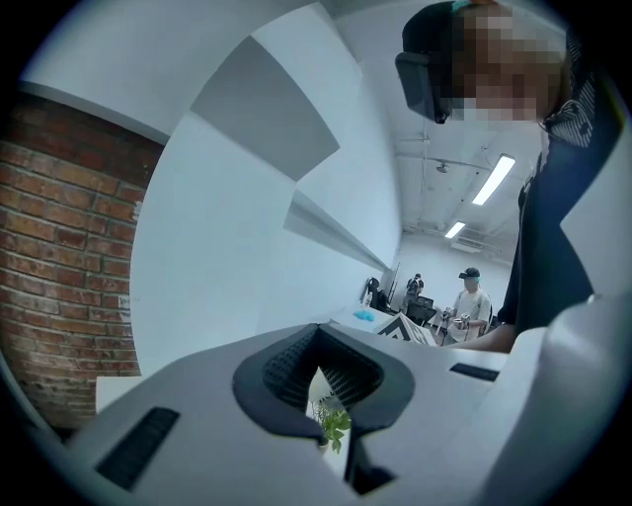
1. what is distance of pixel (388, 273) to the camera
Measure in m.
~4.277 metres
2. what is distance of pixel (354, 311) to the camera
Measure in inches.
~62.7 inches
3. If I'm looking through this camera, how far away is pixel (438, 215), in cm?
~328.0 centimetres
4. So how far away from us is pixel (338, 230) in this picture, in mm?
~1173 millimetres
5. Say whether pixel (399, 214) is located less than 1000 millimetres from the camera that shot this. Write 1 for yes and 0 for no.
0
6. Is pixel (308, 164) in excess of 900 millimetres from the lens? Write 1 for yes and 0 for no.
0
